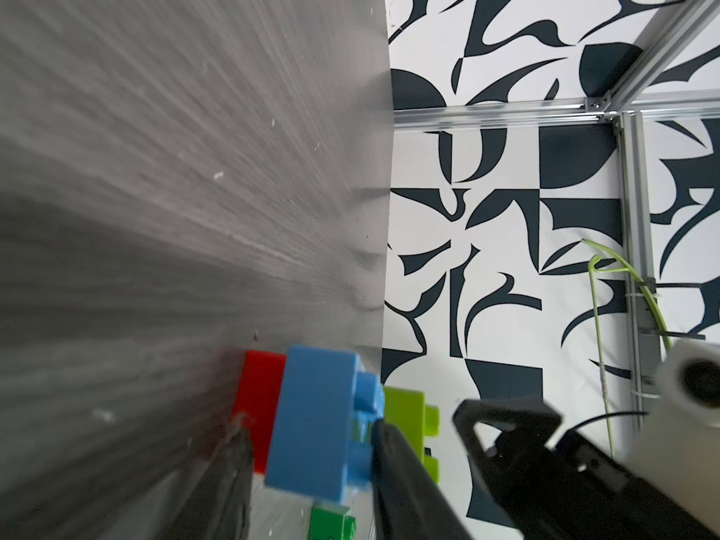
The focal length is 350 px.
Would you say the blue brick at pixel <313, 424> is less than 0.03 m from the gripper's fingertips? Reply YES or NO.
YES.

